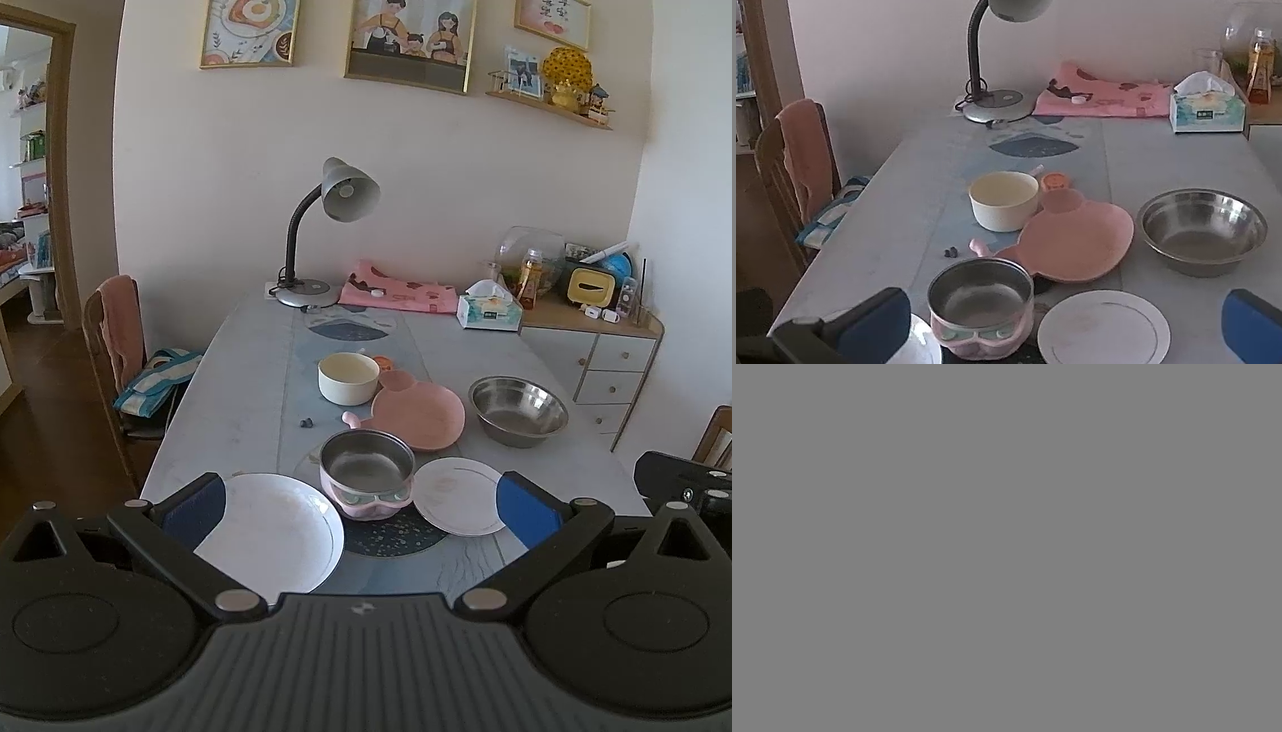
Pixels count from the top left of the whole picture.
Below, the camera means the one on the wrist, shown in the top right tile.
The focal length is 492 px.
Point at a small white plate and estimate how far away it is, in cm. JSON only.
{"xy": [1104, 337], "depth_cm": 56.5}
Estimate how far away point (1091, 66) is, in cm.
136.2
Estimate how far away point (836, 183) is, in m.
1.445
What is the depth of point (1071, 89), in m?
1.290
